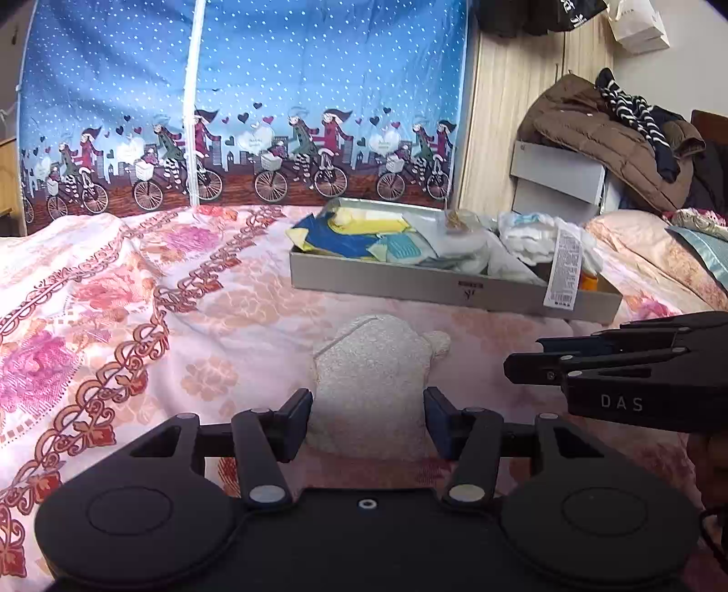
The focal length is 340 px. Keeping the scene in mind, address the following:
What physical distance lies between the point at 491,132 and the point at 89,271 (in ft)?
3.957

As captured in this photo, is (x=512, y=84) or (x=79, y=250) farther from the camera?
(x=512, y=84)

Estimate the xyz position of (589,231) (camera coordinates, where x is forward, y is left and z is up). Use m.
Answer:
(0.684, -0.539, 0.199)

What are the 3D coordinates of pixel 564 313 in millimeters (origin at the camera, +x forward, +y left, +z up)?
(311, -204, 0)

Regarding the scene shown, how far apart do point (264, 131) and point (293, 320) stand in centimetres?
83.9

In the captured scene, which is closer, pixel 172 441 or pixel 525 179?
pixel 172 441

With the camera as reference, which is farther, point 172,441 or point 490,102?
point 490,102

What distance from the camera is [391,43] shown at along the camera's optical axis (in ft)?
2.663

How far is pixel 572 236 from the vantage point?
299mm

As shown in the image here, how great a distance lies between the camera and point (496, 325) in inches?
11.52

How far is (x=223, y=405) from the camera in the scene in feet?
0.586

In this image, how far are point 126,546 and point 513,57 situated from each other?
139.4 cm

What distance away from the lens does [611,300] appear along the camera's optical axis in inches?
11.92

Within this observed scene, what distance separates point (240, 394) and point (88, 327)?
0.533 ft

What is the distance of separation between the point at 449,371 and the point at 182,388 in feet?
0.581

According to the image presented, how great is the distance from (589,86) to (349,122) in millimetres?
961

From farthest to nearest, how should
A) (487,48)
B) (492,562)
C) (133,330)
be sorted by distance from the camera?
1. (487,48)
2. (133,330)
3. (492,562)

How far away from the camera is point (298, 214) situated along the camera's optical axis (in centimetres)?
53.8

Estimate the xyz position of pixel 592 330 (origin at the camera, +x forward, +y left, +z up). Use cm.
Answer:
(29.9, -23.4, -1.7)

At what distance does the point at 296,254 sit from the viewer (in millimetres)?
310

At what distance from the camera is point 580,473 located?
0.189 ft

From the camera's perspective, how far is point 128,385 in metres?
0.176

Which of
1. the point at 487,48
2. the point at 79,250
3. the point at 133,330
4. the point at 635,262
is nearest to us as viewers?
the point at 133,330
